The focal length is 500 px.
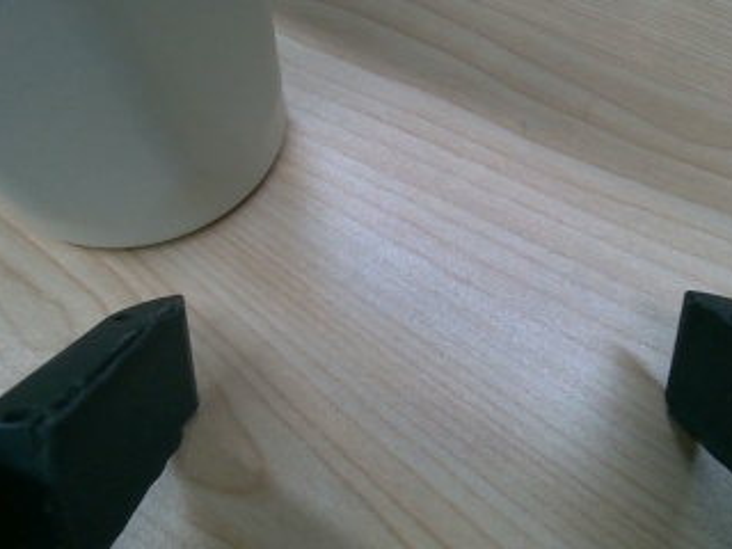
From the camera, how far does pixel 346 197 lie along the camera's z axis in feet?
0.386

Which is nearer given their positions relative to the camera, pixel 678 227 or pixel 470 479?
pixel 470 479

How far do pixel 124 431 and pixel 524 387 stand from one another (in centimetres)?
7.0

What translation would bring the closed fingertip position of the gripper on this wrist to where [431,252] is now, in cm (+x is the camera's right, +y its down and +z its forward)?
(0.1, -1.1, -0.1)

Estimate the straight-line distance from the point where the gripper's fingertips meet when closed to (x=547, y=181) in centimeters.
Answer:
4.2

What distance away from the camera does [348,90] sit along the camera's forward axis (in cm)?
13.3

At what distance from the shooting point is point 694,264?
0.107 m

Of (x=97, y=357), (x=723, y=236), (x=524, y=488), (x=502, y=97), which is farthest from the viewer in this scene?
(x=502, y=97)

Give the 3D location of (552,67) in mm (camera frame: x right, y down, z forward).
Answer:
(52, -57, 135)

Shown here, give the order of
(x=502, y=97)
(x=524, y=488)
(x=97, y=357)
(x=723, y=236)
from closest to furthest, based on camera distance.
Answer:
1. (x=97, y=357)
2. (x=524, y=488)
3. (x=723, y=236)
4. (x=502, y=97)

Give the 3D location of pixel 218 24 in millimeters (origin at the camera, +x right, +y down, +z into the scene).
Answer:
(-24, -41, 82)

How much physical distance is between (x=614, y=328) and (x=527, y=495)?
39 millimetres

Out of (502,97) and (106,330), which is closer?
(106,330)

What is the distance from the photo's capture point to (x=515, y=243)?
0.363ft

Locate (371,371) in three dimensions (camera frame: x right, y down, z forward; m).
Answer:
(0.001, 0.019, 0.099)

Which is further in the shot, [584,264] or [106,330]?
[584,264]

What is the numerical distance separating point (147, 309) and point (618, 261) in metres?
0.095

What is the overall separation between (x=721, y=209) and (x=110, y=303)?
14.0 cm

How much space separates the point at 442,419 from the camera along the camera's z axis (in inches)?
3.72

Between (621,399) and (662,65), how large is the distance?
0.319ft

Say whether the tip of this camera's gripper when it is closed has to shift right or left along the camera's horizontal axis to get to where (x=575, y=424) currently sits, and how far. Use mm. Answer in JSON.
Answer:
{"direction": "right", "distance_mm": 26}

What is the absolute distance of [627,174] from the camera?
11.8 cm

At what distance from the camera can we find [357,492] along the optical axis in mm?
89

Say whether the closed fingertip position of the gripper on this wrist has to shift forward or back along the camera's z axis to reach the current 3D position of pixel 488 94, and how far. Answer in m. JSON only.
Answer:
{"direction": "forward", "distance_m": 0.019}

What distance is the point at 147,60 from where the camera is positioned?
75 millimetres

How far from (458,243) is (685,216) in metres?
0.054

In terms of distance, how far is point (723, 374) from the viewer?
2.71 inches
